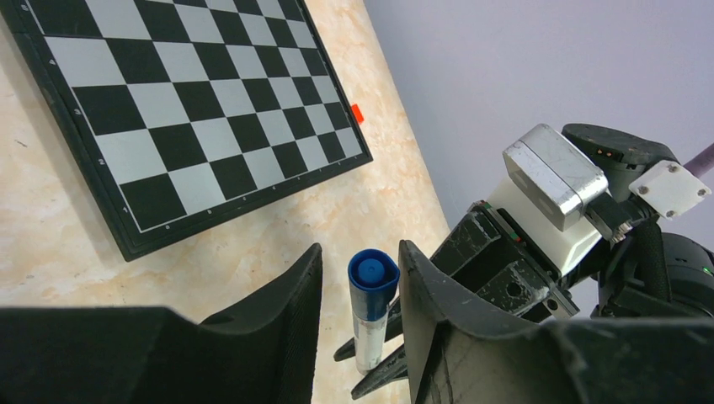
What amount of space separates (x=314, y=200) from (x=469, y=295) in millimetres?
332

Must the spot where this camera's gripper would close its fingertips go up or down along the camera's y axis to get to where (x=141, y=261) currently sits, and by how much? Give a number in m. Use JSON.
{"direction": "down", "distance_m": 0.024}

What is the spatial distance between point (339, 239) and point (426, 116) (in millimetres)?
366

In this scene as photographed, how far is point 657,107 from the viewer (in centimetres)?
50.3

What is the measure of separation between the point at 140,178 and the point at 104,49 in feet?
0.33

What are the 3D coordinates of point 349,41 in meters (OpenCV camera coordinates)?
(-0.021, -0.252, 0.569)

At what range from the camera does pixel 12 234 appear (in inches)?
8.42

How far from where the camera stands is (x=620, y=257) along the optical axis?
0.25m

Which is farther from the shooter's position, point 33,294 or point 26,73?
point 26,73

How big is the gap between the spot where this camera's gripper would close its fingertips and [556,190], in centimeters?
8.8

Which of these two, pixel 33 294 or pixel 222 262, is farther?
pixel 222 262

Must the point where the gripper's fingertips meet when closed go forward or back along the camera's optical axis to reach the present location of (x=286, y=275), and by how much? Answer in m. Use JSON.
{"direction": "back", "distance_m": 0.043}

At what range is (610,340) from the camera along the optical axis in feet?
0.11

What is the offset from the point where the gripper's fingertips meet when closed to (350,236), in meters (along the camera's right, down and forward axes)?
(-0.015, 0.022, 0.292)

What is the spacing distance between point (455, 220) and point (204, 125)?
0.51 m

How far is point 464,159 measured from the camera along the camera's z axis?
0.67 metres

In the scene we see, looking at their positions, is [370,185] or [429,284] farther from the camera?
[370,185]

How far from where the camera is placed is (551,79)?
56.6 centimetres

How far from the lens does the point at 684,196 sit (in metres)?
0.15

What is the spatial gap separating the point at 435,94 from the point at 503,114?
5.10 inches

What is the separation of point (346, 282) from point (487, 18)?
1.612ft

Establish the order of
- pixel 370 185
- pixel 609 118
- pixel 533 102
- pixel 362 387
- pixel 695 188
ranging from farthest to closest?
pixel 533 102 > pixel 609 118 > pixel 370 185 > pixel 362 387 > pixel 695 188

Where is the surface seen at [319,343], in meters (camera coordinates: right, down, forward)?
(-0.043, 0.141, 0.361)

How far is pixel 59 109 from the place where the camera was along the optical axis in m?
0.23

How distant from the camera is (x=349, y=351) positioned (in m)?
0.22

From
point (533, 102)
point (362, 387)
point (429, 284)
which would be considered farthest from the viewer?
point (533, 102)

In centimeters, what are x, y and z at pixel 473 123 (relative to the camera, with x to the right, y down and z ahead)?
(19.7, -14.0, 64.7)
